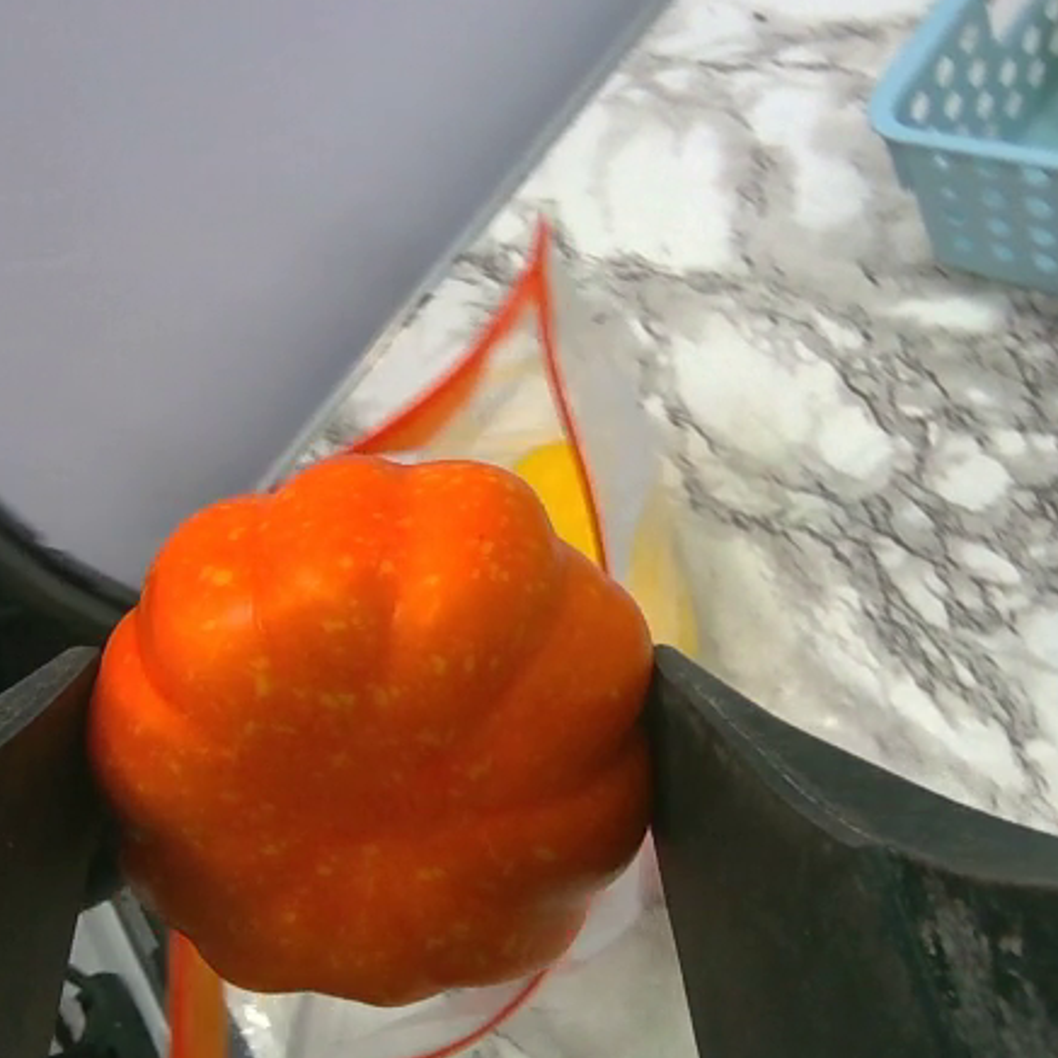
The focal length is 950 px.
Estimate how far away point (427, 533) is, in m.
0.116
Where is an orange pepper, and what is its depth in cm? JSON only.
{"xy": [371, 754], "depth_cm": 11.0}
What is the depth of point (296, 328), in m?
0.552
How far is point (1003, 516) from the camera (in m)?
0.323
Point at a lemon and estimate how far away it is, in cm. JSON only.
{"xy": [657, 579], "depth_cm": 35.3}
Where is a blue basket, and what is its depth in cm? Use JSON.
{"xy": [1044, 190], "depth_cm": 28.8}
